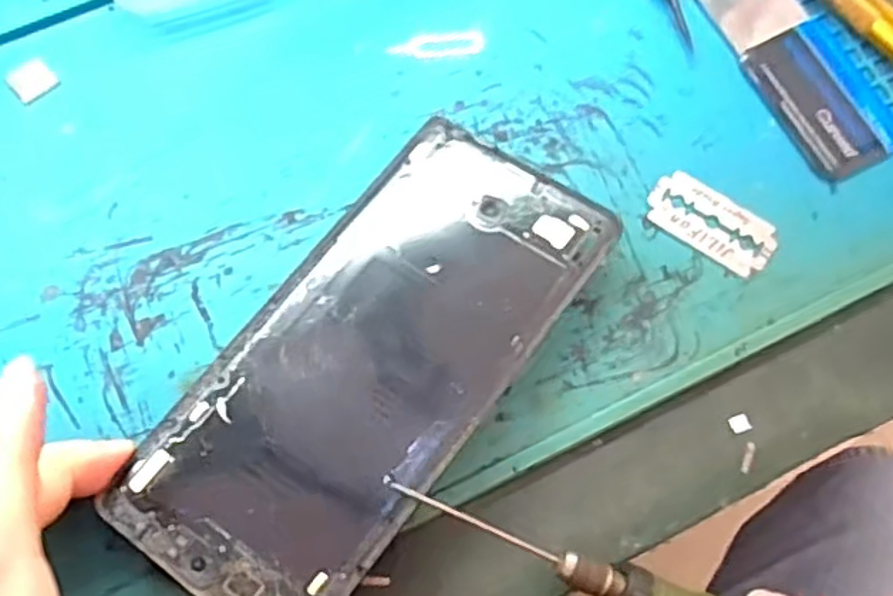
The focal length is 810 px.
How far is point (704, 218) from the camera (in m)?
0.26
